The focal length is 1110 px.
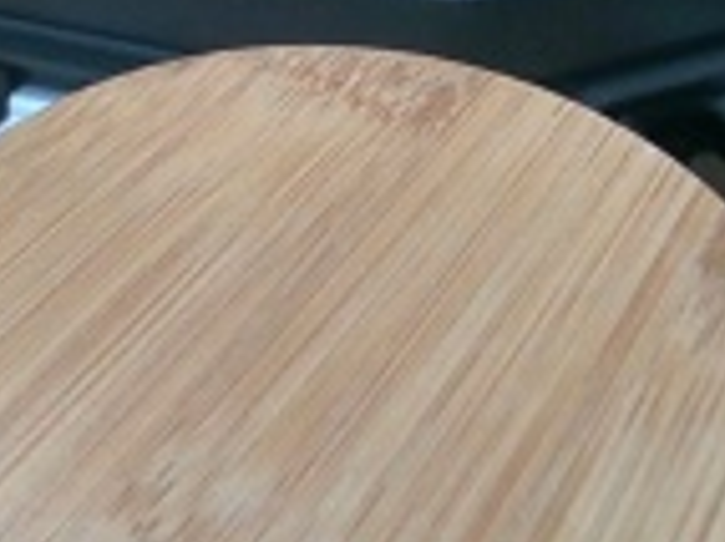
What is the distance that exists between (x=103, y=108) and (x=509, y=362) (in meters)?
0.04

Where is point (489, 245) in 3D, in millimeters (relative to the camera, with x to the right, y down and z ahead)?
(9, -2, 84)

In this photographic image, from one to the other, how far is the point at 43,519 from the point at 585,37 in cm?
14.8

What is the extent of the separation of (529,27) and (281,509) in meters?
0.13

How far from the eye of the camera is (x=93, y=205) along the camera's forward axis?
8.4cm

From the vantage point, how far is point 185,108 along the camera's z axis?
0.306 feet

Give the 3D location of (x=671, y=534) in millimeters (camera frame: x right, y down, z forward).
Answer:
(18, 15, 68)

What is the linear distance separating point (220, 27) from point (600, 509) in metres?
0.14

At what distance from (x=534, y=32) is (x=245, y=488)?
0.13 m

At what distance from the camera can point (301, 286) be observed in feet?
0.26

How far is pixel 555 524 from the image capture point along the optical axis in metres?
0.07

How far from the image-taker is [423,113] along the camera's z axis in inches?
3.74

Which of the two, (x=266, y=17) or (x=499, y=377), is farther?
(x=266, y=17)

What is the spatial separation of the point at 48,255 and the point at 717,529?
0.156ft

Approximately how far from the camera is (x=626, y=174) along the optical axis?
91mm

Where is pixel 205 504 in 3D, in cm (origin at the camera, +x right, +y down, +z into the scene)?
(-0.9, 1.4, 6.5)

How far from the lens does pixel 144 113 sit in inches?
3.64

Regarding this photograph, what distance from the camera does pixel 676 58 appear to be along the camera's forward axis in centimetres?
20.5

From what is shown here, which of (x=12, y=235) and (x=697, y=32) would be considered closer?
(x=12, y=235)

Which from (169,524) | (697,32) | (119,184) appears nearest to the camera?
(169,524)

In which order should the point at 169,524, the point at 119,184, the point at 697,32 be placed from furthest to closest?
1. the point at 697,32
2. the point at 119,184
3. the point at 169,524

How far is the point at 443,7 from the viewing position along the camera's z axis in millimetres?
172

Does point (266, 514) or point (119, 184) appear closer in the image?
point (266, 514)
